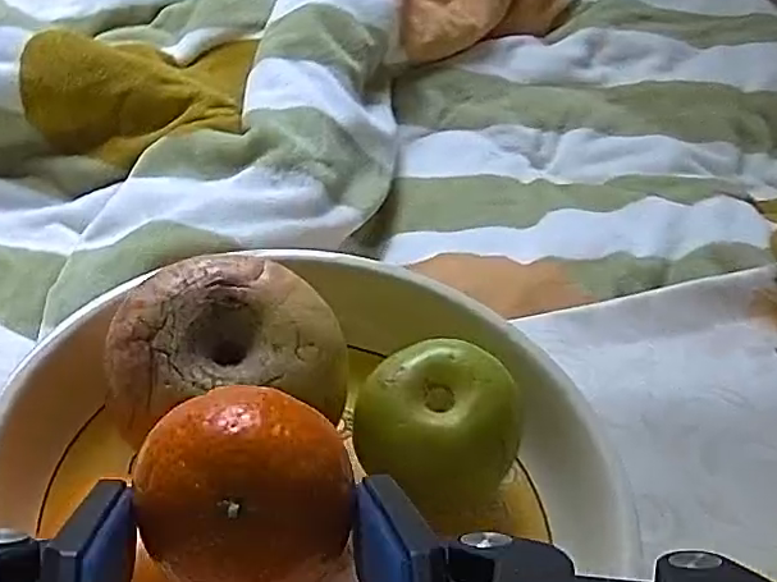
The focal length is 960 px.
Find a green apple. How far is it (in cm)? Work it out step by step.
Location: (437, 424)
Endpoints: (347, 417), (520, 449)
Span in the image = √((520 - 347)² + (449 - 417)²) = 176 px
Real span ≈ 5.3 cm
Depth = focal length · real span / span in the image = 960 · 5.3 / 176 = 28.9 cm
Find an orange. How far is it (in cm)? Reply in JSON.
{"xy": [245, 500], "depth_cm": 13.6}
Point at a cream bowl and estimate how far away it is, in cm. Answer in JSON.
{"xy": [581, 417], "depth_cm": 29.1}
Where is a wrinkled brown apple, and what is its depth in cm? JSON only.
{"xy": [225, 337], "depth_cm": 27.0}
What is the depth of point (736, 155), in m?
0.737
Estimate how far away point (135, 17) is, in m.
0.813
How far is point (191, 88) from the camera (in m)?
0.682
